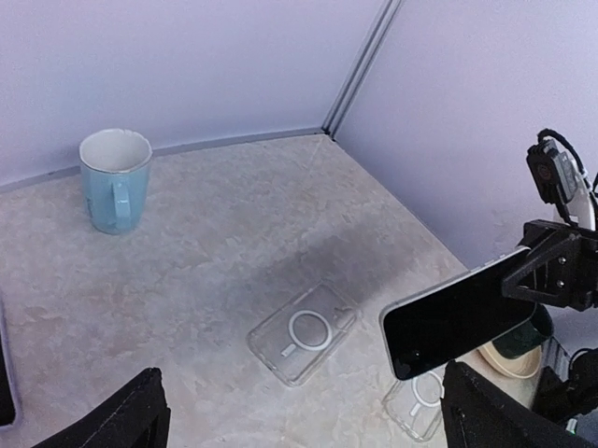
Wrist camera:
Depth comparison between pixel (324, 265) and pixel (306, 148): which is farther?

Pixel (306, 148).

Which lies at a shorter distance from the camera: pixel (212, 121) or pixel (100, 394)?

Pixel (100, 394).

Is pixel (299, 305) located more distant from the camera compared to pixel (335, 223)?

No.

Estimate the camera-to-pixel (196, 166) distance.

0.518 m.

